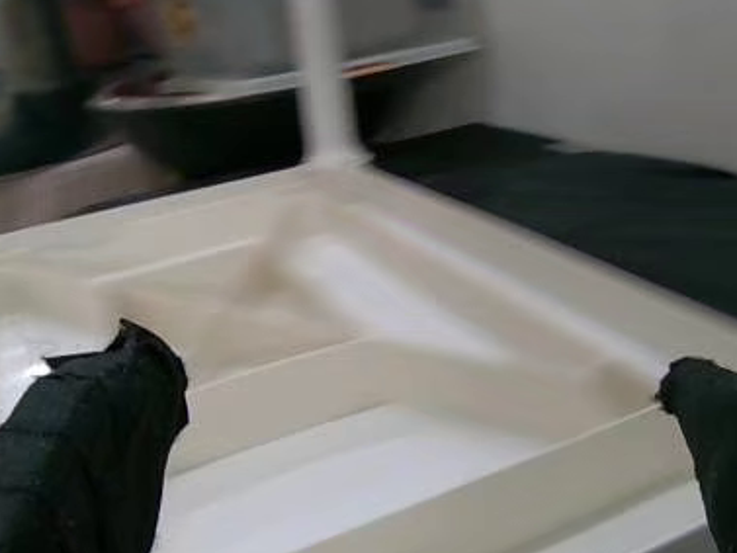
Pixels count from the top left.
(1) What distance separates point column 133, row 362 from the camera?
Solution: 3.5 inches
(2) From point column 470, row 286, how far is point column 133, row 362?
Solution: 13.3 inches
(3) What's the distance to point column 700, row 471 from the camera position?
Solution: 3.8 inches
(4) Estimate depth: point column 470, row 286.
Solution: 16.4 inches
